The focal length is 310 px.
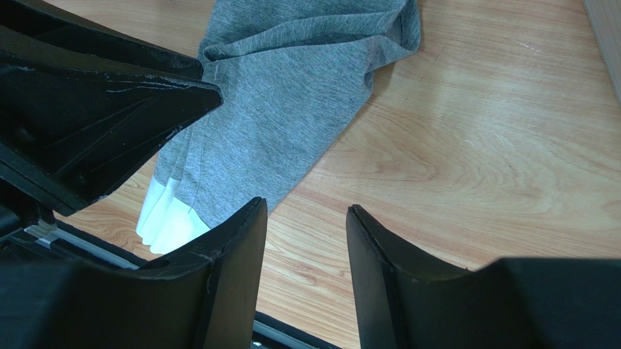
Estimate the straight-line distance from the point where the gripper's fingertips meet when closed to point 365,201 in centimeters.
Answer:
5.8

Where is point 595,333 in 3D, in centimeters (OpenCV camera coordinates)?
(2.8, 1.5, 3.0)

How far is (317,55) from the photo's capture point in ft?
0.45

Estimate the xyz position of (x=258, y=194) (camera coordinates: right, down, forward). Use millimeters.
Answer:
(-30, 13, 198)

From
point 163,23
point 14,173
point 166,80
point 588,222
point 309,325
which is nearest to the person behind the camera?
point 14,173

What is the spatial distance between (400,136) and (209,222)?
141 millimetres

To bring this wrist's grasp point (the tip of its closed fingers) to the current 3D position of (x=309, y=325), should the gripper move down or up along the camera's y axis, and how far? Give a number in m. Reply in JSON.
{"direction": "down", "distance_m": 0.106}

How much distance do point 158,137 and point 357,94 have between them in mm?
96

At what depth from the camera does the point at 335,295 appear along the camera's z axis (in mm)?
232

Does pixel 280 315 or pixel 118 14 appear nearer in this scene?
pixel 118 14

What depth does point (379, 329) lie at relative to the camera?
0.261 ft

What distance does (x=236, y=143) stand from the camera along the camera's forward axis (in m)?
0.18

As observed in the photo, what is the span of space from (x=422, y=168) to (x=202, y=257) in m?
0.13

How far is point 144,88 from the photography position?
12.8 cm

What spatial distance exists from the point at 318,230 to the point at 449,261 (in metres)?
0.08

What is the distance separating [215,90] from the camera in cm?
15.4

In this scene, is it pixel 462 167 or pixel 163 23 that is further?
pixel 163 23

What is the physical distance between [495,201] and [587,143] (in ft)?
0.15

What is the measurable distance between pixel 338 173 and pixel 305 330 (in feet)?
0.48

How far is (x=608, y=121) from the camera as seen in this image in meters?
0.14

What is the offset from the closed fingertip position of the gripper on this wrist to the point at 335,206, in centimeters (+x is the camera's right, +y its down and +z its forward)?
(2.0, 0.4, 5.3)

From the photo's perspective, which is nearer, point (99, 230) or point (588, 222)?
point (588, 222)

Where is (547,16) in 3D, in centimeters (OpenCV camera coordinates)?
(10.2, -6.7, 13.2)

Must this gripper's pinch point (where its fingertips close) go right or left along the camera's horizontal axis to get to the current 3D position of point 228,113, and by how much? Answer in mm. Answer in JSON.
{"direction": "left", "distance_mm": 43}

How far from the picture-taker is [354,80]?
0.14m

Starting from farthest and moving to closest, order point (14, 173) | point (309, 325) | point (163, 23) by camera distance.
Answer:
1. point (309, 325)
2. point (163, 23)
3. point (14, 173)

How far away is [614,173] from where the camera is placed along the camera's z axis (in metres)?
0.14
